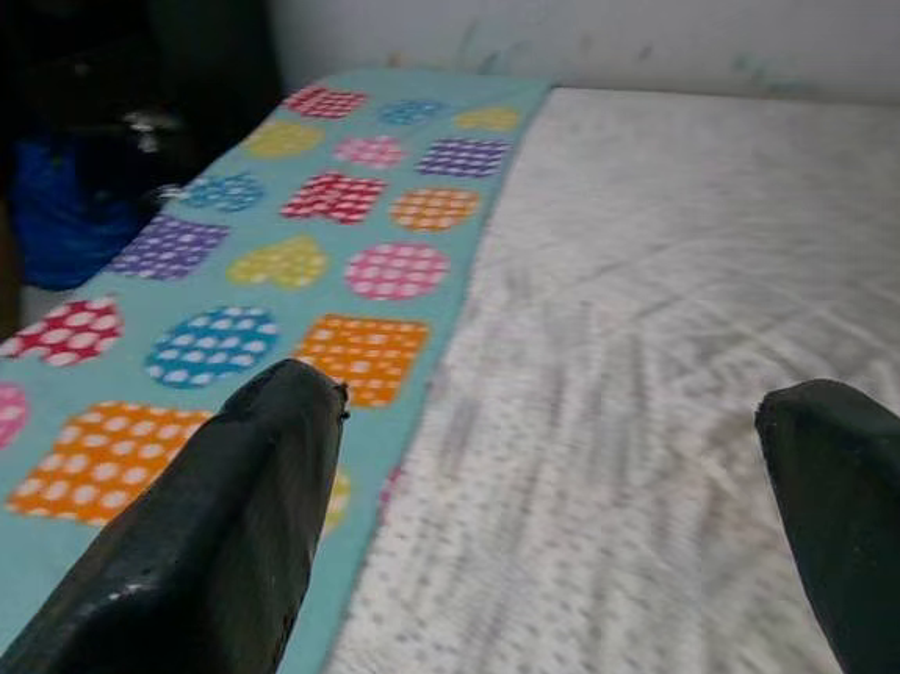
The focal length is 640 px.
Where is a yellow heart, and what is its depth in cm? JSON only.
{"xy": [293, 261], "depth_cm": 82.6}
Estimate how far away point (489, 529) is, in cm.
51.9
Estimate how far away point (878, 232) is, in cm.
86.1
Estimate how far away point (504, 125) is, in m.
1.143
